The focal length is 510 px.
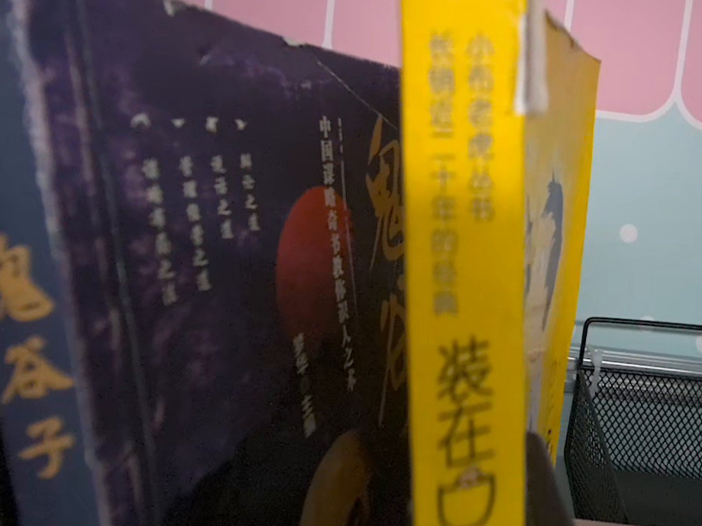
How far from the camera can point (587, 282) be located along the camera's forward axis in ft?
1.45

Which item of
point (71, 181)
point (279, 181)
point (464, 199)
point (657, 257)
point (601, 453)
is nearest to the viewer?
point (464, 199)

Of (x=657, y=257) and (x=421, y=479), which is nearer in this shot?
(x=421, y=479)

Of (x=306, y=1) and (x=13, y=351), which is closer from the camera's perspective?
(x=13, y=351)

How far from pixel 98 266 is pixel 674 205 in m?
0.46

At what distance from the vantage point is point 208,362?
0.09m

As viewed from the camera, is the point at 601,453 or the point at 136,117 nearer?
the point at 136,117

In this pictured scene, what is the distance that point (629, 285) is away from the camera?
1.422ft

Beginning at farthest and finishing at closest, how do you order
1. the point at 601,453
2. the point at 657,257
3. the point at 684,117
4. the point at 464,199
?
the point at 657,257 > the point at 684,117 > the point at 601,453 > the point at 464,199

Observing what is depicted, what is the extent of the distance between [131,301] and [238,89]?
39mm

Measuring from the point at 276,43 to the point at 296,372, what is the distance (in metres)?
0.06

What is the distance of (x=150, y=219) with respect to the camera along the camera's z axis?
83 millimetres

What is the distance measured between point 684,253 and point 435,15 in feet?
1.55

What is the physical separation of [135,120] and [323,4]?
40.7 centimetres

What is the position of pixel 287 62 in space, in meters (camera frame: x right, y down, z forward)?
(-0.013, -0.040, 0.110)

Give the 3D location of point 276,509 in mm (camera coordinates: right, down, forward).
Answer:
(-12, 42, 110)

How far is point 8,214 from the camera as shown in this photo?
0.07m

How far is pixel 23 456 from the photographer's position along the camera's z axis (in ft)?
0.26

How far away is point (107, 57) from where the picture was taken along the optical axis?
0.08 metres

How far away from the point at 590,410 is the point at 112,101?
0.39 meters

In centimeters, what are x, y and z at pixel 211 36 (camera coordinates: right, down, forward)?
(-2.4, -3.7, 9.2)

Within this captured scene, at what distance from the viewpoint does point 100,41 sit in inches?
2.96

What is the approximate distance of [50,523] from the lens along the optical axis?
3.16 inches
